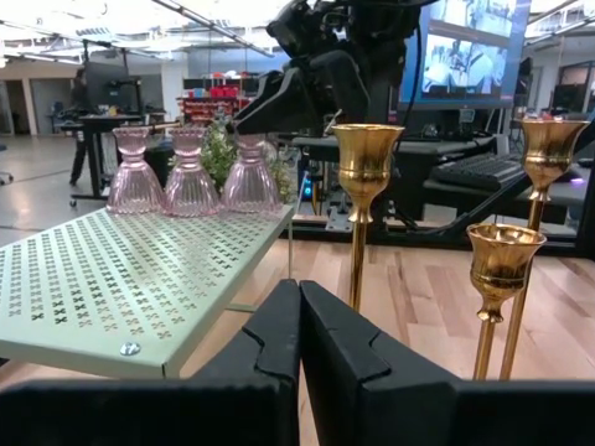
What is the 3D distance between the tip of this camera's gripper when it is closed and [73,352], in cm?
14.2

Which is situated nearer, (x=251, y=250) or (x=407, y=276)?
(x=251, y=250)

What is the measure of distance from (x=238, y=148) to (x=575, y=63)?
3953 mm

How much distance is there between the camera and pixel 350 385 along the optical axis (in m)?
0.064

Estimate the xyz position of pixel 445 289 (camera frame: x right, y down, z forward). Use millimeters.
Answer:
(205, 93, 577)

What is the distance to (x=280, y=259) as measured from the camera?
0.647m

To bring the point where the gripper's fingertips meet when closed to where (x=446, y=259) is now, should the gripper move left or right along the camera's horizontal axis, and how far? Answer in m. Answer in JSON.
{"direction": "right", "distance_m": 0.239}

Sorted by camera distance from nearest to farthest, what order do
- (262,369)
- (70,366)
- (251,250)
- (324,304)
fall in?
(262,369) → (324,304) → (70,366) → (251,250)

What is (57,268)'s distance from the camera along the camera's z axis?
0.938ft

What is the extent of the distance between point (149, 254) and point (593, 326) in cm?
51.5

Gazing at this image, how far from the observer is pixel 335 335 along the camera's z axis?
7.4 cm

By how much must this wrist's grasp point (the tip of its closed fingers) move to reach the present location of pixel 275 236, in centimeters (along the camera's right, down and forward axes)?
(-2.3, -0.7, 28.8)

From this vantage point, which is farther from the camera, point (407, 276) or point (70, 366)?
point (407, 276)

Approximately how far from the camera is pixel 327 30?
1.212ft

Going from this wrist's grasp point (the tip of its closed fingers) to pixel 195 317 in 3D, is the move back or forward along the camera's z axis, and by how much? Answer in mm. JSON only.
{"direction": "forward", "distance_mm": 114}

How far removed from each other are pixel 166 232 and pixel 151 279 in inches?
4.48

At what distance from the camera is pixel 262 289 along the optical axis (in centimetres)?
55.4

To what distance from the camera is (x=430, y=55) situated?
0.988 m

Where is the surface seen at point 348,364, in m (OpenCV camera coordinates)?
(0.008, 0.022, 0.064)

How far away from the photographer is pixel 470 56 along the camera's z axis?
41.86 inches

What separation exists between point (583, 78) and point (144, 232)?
408.1 centimetres

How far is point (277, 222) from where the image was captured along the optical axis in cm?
42.0

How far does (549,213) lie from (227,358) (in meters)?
0.920

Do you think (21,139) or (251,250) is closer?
(251,250)

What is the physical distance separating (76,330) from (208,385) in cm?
20.8

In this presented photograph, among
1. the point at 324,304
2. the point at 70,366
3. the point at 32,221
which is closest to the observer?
the point at 324,304

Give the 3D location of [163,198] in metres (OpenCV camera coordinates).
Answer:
(-0.158, -0.028, 0.460)
